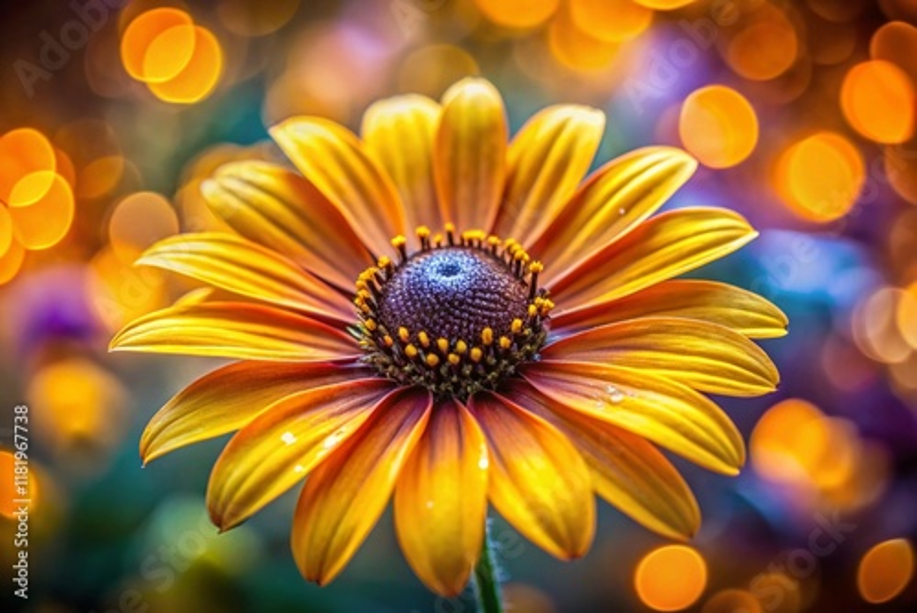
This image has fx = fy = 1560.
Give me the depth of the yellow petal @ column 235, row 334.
17.4 cm.
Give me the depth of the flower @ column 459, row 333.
18.0 cm.
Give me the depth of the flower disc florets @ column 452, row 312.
18.1 cm.
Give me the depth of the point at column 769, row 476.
23.3 cm.
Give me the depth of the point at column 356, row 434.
16.3 cm.
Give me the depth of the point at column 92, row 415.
21.8 cm.
